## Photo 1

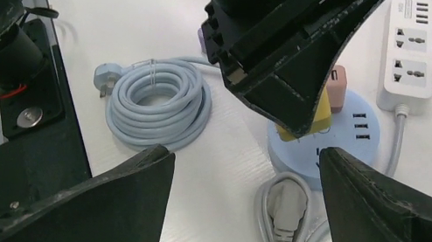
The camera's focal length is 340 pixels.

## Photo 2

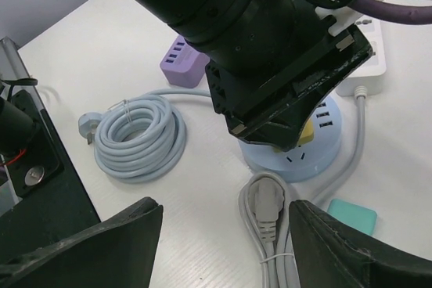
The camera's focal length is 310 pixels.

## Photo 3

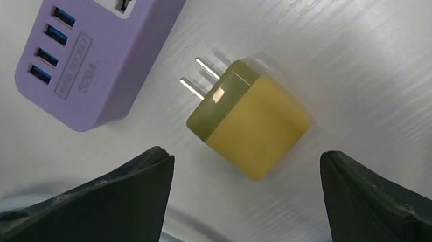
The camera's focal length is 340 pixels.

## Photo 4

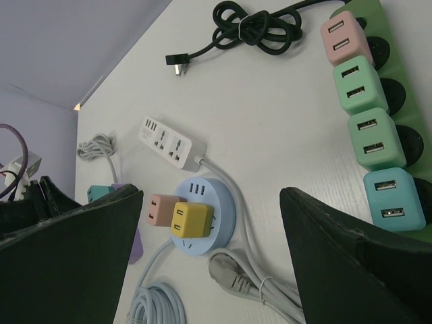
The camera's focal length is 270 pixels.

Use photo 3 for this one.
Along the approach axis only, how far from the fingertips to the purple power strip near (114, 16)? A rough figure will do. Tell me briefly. Approx. 5 centimetres.
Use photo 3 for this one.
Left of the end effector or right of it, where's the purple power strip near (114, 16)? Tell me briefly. Left, as far as I can tell.
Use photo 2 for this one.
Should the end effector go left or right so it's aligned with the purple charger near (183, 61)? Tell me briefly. Left, that's it.
